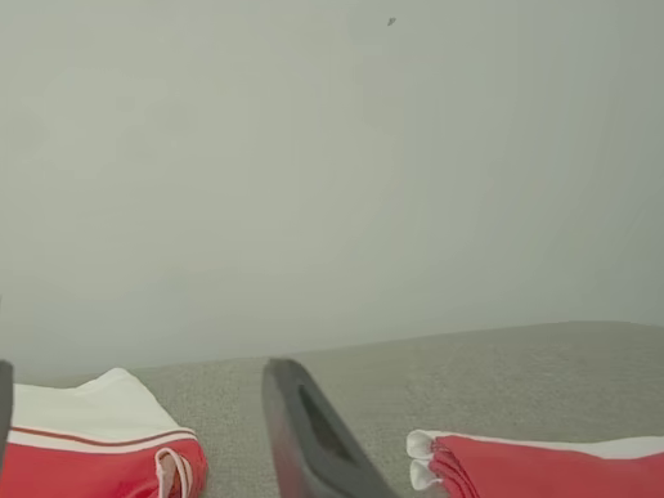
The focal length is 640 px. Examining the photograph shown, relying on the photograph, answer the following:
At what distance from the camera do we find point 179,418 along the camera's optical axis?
362 mm

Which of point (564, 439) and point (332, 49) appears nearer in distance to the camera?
point (564, 439)

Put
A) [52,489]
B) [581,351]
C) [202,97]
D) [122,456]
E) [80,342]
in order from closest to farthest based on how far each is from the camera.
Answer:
[52,489]
[122,456]
[581,351]
[202,97]
[80,342]

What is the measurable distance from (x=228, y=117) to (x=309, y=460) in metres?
0.47

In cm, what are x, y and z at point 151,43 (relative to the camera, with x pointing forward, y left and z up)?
(49.9, 14.1, 16.4)

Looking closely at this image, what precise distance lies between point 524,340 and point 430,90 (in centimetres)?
21.3

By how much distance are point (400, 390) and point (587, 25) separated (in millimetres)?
339

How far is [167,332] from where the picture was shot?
23.12 inches

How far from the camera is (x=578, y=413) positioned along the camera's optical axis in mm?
383

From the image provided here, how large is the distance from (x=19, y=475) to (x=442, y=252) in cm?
42.0

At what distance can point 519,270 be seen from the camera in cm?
63.0

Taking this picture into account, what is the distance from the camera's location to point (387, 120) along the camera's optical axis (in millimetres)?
559

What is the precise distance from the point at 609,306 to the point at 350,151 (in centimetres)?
28.7

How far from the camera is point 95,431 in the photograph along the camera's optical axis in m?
0.34

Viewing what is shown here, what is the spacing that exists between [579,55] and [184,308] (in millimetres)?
379

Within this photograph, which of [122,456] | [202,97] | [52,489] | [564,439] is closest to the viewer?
[52,489]

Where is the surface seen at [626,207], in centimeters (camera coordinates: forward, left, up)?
(62.7, -24.3, 3.3)

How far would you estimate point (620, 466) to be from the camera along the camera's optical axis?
0.911 ft

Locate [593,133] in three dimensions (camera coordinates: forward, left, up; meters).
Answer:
(0.598, -0.205, 0.092)

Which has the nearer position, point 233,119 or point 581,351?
point 581,351

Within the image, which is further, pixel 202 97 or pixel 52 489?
pixel 202 97

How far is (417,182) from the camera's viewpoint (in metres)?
0.58

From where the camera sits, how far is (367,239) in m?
0.59
